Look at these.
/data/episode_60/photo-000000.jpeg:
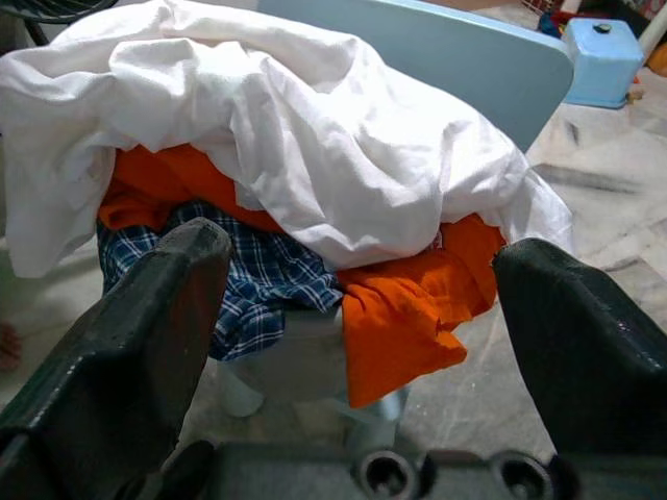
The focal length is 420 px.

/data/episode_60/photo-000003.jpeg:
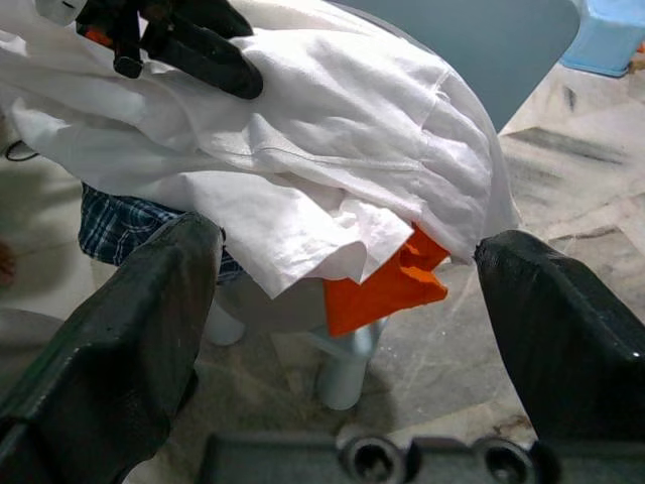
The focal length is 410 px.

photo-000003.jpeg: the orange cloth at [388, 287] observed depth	303 mm.
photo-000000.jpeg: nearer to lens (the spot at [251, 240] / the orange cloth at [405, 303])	The orange cloth at [405, 303].
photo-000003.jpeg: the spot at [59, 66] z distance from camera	261 mm.
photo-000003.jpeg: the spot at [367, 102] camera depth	281 mm.
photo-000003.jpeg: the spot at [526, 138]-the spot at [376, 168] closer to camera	The spot at [376, 168].
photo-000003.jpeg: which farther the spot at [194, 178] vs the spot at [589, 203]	The spot at [589, 203].
